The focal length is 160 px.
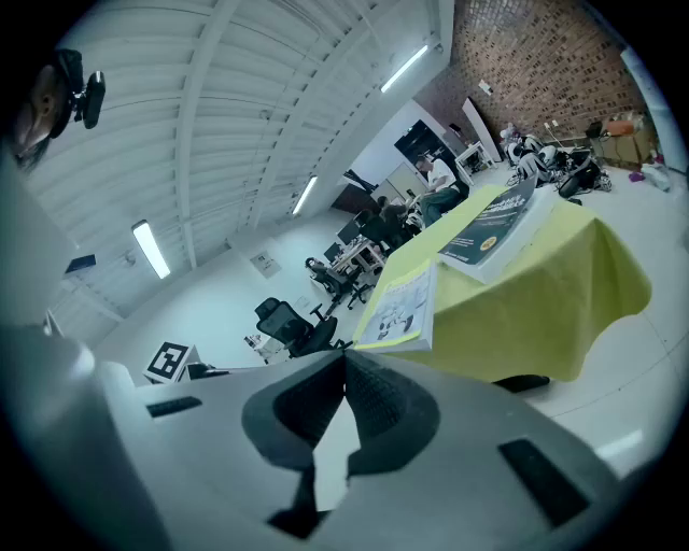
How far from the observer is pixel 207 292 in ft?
8.90

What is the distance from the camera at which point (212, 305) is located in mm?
2678

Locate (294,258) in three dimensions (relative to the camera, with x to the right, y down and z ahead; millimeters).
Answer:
(-1235, -376, 4068)

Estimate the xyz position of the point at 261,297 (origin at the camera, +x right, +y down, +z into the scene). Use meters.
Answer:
(-1.724, 0.509, 3.221)

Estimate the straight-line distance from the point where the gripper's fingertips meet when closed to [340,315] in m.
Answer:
3.27

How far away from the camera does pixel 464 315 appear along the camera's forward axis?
0.854 feet

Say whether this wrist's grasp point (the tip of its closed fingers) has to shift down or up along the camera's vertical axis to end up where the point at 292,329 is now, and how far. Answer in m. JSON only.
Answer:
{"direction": "down", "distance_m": 0.666}

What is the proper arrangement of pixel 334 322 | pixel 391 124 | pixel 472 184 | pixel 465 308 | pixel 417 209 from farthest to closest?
pixel 391 124
pixel 472 184
pixel 417 209
pixel 334 322
pixel 465 308

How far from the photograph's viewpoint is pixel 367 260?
13.893 ft

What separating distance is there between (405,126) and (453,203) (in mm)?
3790

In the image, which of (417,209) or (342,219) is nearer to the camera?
(417,209)

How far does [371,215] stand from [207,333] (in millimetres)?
3523

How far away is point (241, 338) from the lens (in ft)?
8.85

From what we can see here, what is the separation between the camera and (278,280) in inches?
140.94

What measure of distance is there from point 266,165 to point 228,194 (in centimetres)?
84.3

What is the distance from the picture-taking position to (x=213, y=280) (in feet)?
9.40

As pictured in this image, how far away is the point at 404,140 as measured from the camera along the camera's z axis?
3.94 metres

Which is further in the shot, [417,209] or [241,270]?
[241,270]

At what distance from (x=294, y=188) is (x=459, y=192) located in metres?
3.60

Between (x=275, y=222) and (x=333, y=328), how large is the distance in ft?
12.16

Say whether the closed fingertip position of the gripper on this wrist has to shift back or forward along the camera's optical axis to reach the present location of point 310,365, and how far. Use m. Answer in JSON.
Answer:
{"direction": "back", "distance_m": 0.024}

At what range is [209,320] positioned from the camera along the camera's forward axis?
8.321 ft

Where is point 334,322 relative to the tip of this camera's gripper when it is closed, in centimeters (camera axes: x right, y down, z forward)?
(-8.9, 49.8, 168.8)

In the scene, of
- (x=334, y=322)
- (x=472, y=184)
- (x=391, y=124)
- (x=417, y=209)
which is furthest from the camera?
(x=391, y=124)

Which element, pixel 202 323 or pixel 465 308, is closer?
pixel 465 308

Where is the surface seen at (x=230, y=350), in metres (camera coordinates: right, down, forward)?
(-2.063, 1.420, 2.507)

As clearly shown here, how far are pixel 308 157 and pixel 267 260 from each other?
2526 millimetres
